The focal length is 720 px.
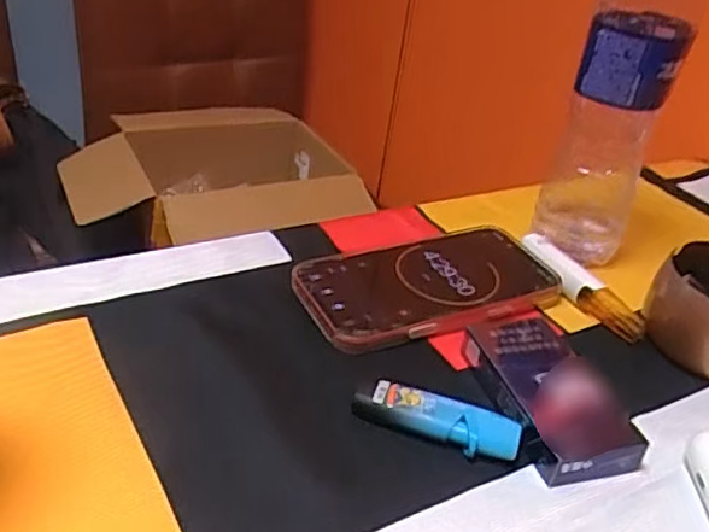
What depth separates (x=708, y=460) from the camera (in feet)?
1.169

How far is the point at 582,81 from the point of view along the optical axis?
17.94 inches

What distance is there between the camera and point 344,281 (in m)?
0.446

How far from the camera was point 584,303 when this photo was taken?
0.471 m

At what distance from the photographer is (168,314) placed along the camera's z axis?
42.0 centimetres

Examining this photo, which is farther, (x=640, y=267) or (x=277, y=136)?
(x=277, y=136)

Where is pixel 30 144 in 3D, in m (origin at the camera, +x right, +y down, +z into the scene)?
(-0.461, -0.173, 0.995)

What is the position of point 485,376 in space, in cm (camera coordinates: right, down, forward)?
(7.0, 5.9, 38.9)

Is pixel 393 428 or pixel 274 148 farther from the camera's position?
pixel 274 148

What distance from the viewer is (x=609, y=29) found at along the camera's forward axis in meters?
0.437

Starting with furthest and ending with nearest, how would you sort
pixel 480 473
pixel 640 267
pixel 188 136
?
pixel 188 136
pixel 640 267
pixel 480 473

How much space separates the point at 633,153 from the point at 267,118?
29.67 inches

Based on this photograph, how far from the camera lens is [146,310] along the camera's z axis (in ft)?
1.381

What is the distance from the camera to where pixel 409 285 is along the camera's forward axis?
453 millimetres

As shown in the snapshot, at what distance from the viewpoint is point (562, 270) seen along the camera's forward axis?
0.483 m

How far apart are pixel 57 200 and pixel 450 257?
2.453 feet

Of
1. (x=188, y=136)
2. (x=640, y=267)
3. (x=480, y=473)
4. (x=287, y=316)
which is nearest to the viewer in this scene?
(x=480, y=473)

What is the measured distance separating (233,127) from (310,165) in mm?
137

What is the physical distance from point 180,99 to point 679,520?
119.8 cm

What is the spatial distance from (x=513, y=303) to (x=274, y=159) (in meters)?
0.761

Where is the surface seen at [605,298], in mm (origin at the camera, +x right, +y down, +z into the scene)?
(160, 20, 463)

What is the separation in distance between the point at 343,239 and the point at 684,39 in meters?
0.257
